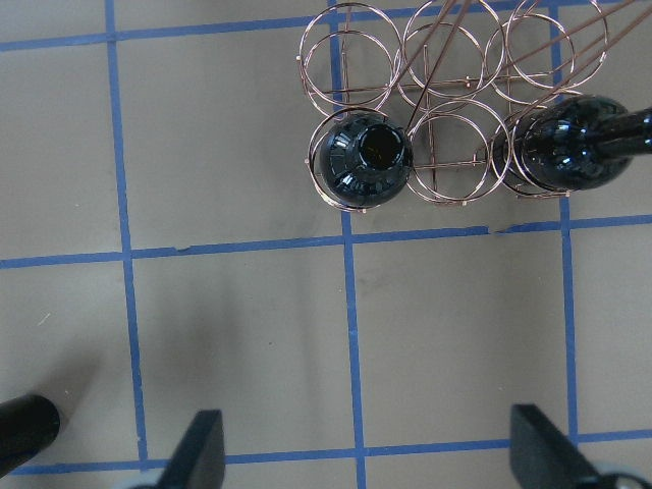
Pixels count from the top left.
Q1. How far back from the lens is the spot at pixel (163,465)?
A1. It's about 21.1 in away.

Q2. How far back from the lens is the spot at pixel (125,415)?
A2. It's about 21.0 in away.

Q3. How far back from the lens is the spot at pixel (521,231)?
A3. It's about 20.3 in away.

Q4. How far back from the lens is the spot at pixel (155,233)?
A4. It's about 20.6 in away.

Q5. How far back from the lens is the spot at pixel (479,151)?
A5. It's about 20.2 in away.

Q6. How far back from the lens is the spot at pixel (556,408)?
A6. It's about 20.6 in away.

